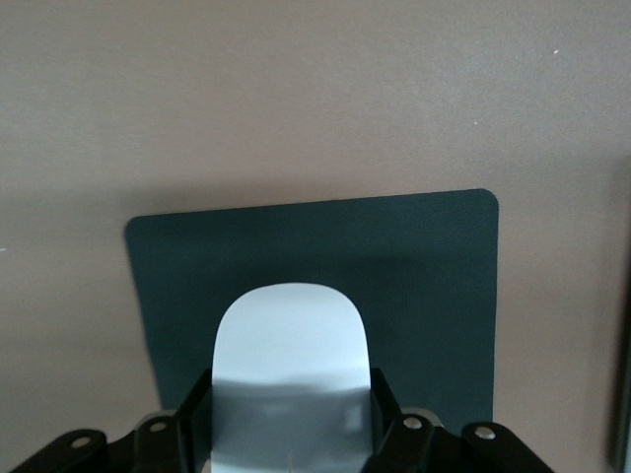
The depth of the small white oval computer mouse at pixel [290, 365] is 134 mm.
The estimated depth of the spot at pixel [132, 290] from the camera is 219 mm.
Depth-wise, the spot at pixel [557, 389] exceeds the spot at pixel [401, 138] by 37 mm.
Judging by eye, the spot at pixel [422, 153] is 197 mm from the camera.
